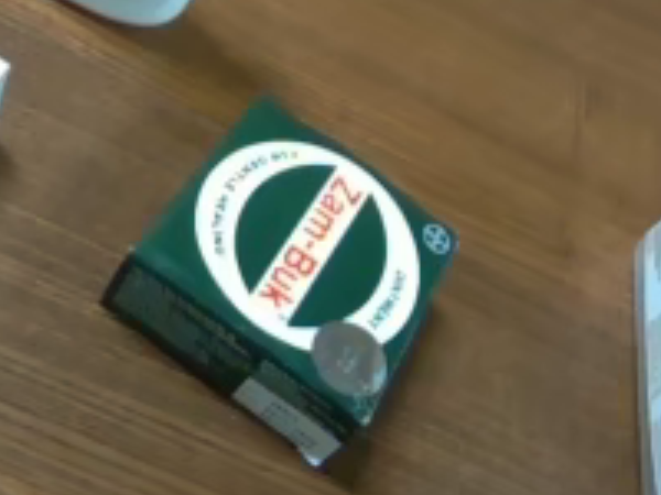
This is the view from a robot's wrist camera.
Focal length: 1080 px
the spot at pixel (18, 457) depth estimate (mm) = 218
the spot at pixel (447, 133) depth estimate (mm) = 336
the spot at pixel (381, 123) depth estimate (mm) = 325
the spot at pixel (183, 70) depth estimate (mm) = 300
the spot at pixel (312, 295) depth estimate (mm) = 244
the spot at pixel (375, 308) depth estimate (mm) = 250
